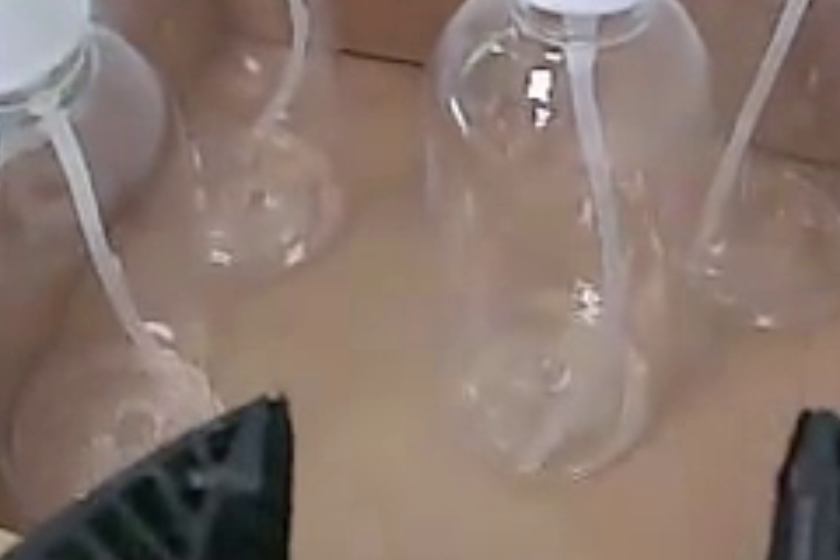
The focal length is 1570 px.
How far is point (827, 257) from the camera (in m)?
0.30
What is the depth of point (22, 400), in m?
0.29
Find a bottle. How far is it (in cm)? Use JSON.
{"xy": [565, 71], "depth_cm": 22.1}
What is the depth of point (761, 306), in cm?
29.9
